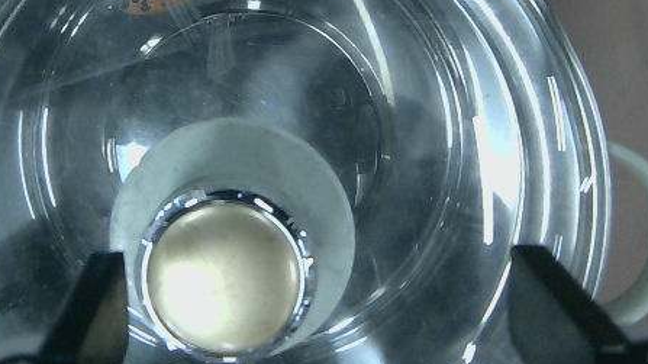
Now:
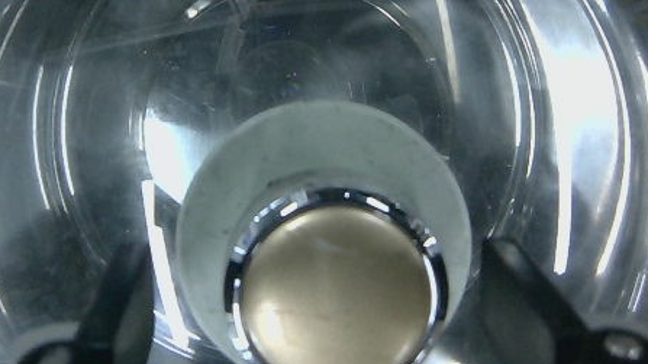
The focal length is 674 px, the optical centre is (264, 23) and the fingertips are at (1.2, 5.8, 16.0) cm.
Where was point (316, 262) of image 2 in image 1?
[205, 249]
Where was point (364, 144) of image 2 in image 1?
[256, 151]
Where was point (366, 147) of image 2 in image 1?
[257, 154]
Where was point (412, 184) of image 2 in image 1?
[298, 182]
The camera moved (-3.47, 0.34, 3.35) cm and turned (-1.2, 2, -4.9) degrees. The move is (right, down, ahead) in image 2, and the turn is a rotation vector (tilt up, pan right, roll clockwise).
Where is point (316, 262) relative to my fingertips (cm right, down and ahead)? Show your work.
In image 1: (205, 249)
Lens distortion: small
Without the rotation = (205, 249) rotated by (1.2, -2, 4.9) degrees = (163, 227)
Disparity in x = 163 - 316 = -153 px
Pixels from centre = 163 - 264 = -101 px
Depth = (focal length * move right - pixels from centre * move ahead) / disparity = (674 * (-3.47) - (-101) * 3.35) / (-153) = (-2338.78 - (-338.35)) / (-153) = -2000.43 / (-153) = 13.1 cm
Right of the camera = (x - centre x) * depth / focal length = (316 - 264) * 13.1 / 674 = 1.0 cm
Down from the camera = (y - centre y) * depth / focal length = (262 - 23) * 13.1 / 674 = 4.6 cm
Offset = (right, down, depth) - fingertips = (1.0, 4.6, 13.1) - (1.2, 5.8, 16.0) = (-0.2, -1.2, -2.9) cm
Between the fingers? maybe
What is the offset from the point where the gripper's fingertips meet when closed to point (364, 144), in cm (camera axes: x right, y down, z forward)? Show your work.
In image 1: (256, 151)
Lens distortion: small
Without the rotation = (256, 151) rotated by (1.2, -2, 4.9) degrees = (222, 134)
Disparity in x = 222 - 364 = -142 px
Pixels from centre = 222 - 264 = -42 px
Depth = (focal length * move right - pixels from centre * move ahead) / disparity = (674 * (-3.47) - (-42) * 3.35) / (-142) = (-2338.78 - (-140.7)) / (-142) = -2198.08 / (-142) = 15.5 cm
Right of the camera = (x - centre x) * depth / focal length = (364 - 264) * 15.5 / 674 = 2.3 cm
Down from the camera = (y - centre y) * depth / focal length = (144 - 23) * 15.5 / 674 = 2.8 cm
Offset = (right, down, depth) - fingertips = (2.3, 2.8, 15.5) - (1.2, 5.8, 16.0) = (1.1, -3.0, -0.5) cm
Between the fingers? no
